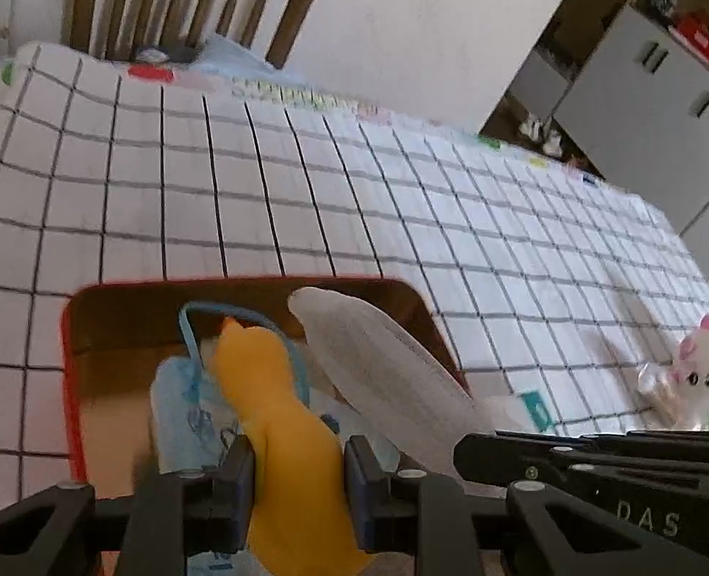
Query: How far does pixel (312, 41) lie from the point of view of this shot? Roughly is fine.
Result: 116 centimeters.
